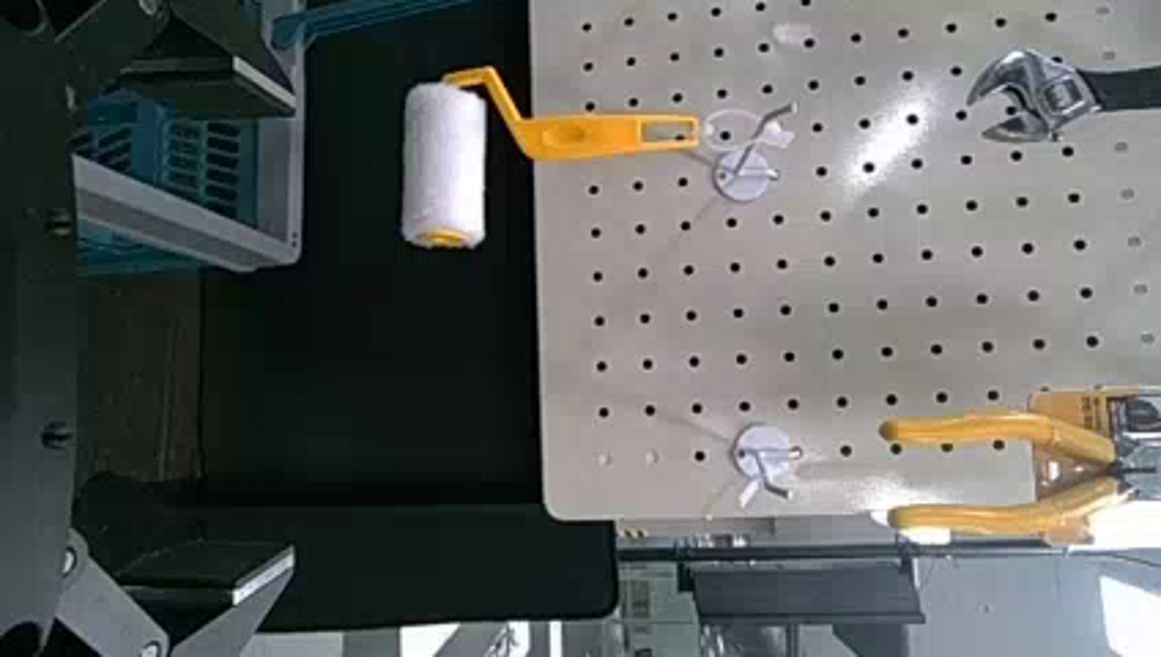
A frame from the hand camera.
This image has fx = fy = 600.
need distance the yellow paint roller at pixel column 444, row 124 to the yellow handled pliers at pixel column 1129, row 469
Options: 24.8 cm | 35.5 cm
35.5 cm
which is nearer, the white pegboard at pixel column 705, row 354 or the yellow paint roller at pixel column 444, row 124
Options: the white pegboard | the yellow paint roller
the yellow paint roller
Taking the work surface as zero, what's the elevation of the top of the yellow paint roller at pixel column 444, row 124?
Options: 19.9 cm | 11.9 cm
11.9 cm
